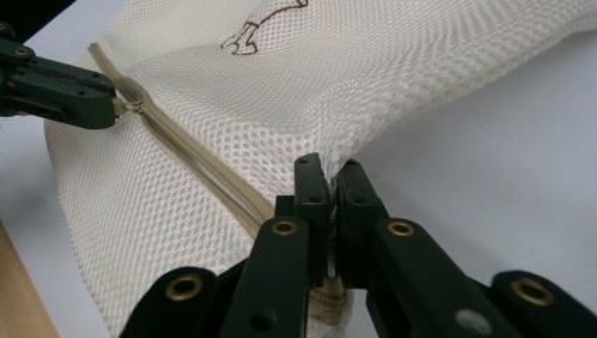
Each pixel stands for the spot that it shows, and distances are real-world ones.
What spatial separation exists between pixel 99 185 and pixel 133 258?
0.07 metres

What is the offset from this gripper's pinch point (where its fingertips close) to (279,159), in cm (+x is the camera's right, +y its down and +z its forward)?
(-1.6, -1.0, 0.6)

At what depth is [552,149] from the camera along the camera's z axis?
15.6 centimetres

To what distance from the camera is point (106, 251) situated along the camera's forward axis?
0.16m

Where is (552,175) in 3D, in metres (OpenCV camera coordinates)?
(0.126, 0.003, 0.150)

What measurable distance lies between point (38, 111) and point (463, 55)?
0.634 ft

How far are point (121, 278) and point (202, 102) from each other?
10.0cm

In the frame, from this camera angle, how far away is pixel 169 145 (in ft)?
0.55

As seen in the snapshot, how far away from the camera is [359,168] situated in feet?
0.33

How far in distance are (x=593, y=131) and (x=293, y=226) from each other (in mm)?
176

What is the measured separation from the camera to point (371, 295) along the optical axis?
74mm

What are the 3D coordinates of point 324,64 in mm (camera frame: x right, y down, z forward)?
(18, -72, 209)

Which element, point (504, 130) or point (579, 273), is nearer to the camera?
point (579, 273)

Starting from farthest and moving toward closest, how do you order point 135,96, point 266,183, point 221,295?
1. point 135,96
2. point 266,183
3. point 221,295

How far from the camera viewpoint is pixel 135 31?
1.005 ft

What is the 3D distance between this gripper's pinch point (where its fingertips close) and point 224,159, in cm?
4.6

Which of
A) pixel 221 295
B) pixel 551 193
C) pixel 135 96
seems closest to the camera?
pixel 221 295

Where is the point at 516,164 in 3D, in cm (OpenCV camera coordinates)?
(11.3, -0.2, 15.7)

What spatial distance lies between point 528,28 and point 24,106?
230mm

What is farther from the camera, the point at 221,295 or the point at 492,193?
the point at 492,193

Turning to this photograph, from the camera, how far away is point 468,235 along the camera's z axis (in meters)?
0.15

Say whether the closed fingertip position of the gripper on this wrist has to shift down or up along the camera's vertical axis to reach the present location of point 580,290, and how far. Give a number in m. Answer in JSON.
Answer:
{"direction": "down", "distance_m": 0.044}

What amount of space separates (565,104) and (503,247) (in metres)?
0.09

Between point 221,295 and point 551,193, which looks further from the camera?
point 551,193

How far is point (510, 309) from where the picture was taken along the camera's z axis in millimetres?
52

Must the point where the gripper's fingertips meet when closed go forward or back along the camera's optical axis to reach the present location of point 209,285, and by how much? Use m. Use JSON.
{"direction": "back", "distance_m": 0.058}

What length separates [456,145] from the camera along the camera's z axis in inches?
6.68
